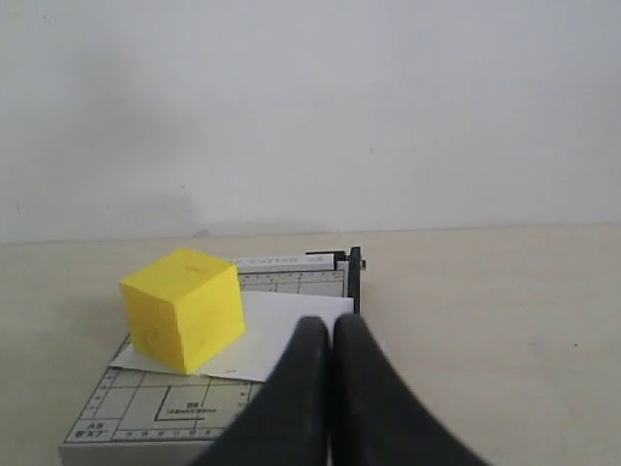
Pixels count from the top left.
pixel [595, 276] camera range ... 22.4 inches
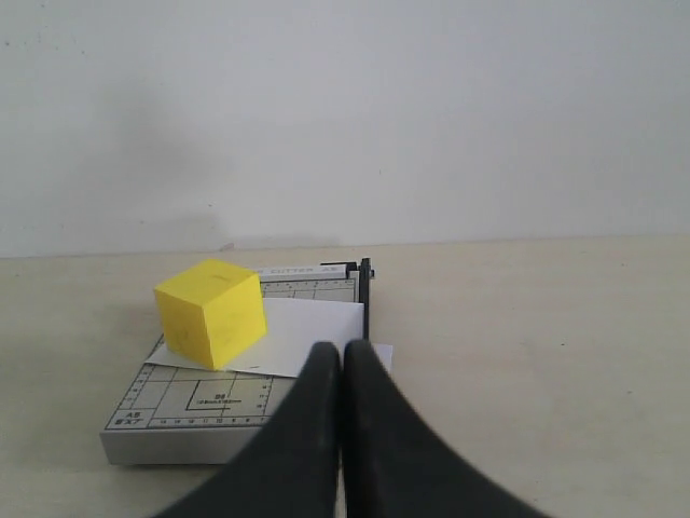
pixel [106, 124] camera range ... 25.7 inches
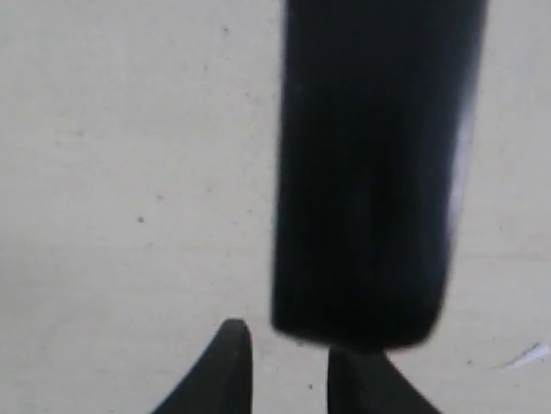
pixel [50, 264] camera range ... 6.6 inches
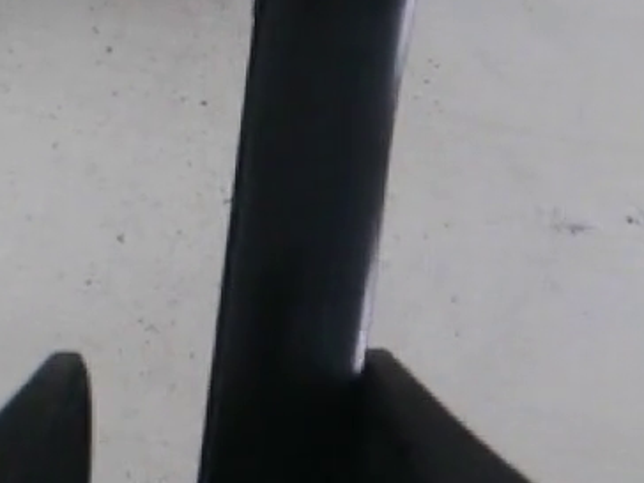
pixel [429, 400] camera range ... 4.2 inches
